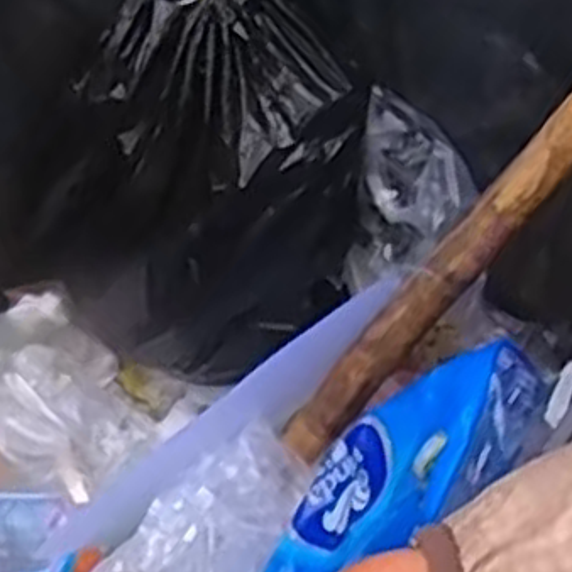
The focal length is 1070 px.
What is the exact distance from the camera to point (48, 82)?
897mm

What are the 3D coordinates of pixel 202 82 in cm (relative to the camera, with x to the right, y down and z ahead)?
(-5.8, -14.0, 72.8)

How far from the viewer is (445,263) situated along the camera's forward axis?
0.70 m

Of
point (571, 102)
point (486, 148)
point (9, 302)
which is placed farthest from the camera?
point (9, 302)

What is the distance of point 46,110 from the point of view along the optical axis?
91.2cm

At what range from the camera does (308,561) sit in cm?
70.3

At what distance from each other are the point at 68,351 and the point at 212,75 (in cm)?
33.5

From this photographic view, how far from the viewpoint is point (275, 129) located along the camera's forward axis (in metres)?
0.73

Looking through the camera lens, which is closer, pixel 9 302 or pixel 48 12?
pixel 48 12

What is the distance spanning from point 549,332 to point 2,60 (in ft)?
1.62

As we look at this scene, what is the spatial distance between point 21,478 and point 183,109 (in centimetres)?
30.9

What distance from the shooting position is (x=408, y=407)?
65.8 centimetres

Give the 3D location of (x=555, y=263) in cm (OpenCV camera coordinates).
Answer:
(21.9, -1.8, 85.6)

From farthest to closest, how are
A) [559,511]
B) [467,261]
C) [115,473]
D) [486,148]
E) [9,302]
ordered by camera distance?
[9,302] → [115,473] → [486,148] → [467,261] → [559,511]

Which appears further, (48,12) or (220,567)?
(48,12)

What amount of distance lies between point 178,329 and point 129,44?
229mm

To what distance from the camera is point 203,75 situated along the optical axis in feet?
2.38

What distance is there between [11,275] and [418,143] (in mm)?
396

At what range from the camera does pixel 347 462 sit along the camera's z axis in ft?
2.28

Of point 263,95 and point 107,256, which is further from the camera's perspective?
point 107,256

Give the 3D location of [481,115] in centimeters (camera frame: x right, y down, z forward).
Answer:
(14.4, -12.5, 77.2)

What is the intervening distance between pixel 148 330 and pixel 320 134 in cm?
21.9

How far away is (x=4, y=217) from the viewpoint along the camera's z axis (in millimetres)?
942
